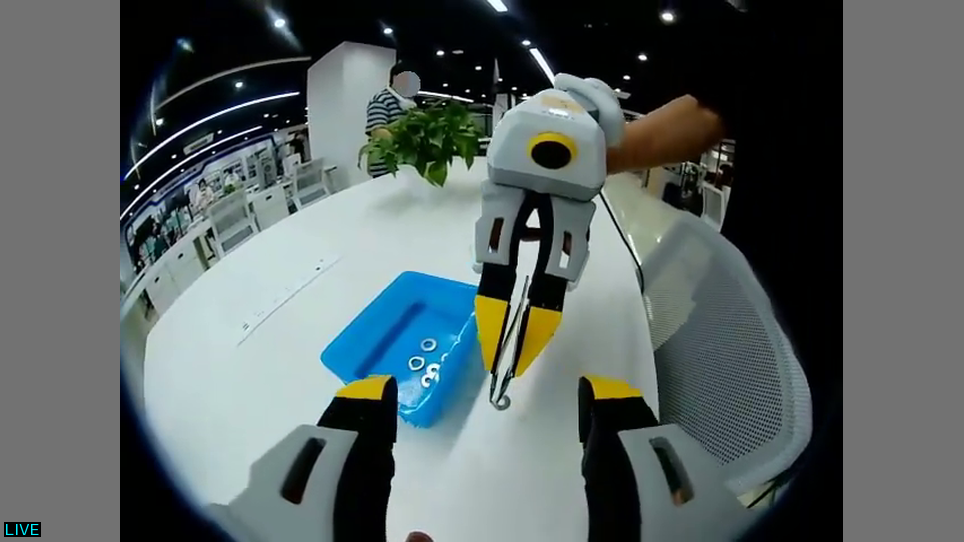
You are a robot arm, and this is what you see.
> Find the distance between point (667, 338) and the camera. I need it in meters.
0.277 m
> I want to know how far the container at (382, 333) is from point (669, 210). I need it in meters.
5.068 m
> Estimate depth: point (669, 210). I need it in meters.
3.517 m
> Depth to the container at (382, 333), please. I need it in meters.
0.266 m
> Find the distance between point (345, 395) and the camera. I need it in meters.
0.079 m
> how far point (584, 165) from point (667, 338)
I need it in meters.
0.313 m
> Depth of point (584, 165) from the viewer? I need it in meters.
0.121 m
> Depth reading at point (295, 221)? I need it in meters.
0.662 m
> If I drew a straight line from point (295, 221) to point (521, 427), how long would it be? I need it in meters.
0.941 m
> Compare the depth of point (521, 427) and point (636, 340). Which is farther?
Point (636, 340)
